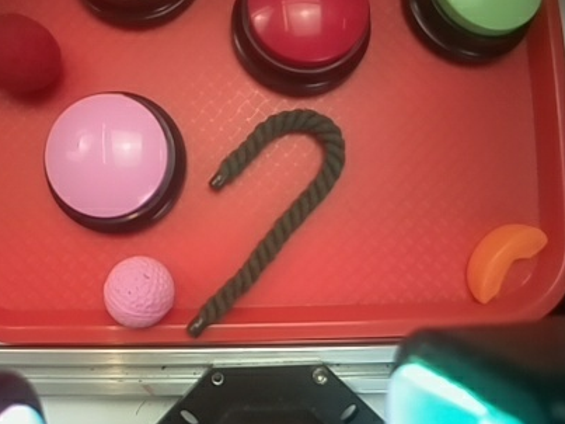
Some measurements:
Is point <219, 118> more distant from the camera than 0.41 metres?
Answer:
No.
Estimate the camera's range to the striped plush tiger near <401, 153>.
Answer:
I can't tell, because I don't see any striped plush tiger.
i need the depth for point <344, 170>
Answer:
0.302 metres.
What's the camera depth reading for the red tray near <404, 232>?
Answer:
0.305 metres.
